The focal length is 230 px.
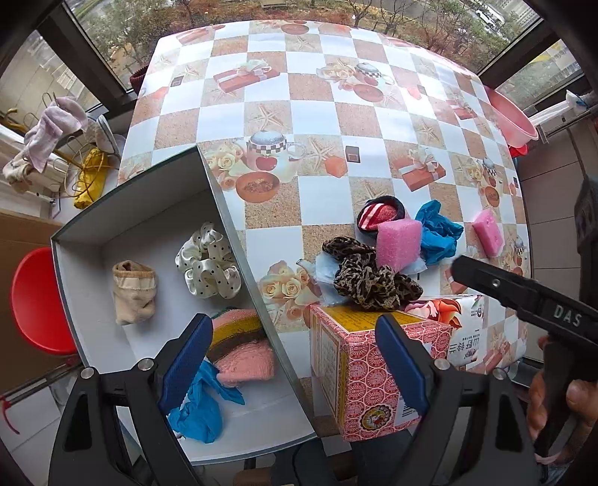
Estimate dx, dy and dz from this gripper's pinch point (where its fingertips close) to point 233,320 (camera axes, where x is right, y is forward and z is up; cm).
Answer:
(-6.0, 9.0, -3.1)

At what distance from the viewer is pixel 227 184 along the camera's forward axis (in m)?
0.27

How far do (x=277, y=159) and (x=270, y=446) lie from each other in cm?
32.4

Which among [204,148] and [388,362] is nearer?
[388,362]

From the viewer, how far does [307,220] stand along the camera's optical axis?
27.3cm

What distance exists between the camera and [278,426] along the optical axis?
0.639ft

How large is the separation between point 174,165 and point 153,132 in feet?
0.53

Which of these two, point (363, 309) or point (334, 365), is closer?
point (334, 365)

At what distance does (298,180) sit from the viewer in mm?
275

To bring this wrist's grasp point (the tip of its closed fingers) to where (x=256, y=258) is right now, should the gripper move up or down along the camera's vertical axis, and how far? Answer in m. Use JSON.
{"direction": "up", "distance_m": 0.031}

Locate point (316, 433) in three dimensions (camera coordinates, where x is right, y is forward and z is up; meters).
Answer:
(0.021, 0.165, -0.165)

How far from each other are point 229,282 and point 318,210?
136 millimetres

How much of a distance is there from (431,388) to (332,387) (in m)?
0.11

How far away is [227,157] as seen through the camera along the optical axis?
0.27m

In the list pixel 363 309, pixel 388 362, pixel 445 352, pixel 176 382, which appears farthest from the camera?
pixel 363 309

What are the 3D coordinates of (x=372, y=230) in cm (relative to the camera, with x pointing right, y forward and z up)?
(8.9, 24.7, 2.8)

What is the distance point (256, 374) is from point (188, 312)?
0.11m

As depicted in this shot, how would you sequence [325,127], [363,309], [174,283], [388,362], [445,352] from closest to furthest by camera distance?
1. [388,362]
2. [445,352]
3. [363,309]
4. [174,283]
5. [325,127]

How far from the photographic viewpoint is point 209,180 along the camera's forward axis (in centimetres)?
17.2

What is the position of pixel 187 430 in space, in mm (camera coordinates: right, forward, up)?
(-123, 188, -203)

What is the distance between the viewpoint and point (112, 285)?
0.24m

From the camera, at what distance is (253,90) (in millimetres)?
274

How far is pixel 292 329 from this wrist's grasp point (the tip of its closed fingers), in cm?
14.5

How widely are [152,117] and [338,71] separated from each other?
31.0 centimetres

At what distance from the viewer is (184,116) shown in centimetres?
26.3

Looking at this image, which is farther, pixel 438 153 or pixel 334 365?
pixel 438 153

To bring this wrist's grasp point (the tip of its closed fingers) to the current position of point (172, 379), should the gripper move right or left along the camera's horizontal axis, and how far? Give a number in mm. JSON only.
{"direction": "left", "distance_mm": 43}
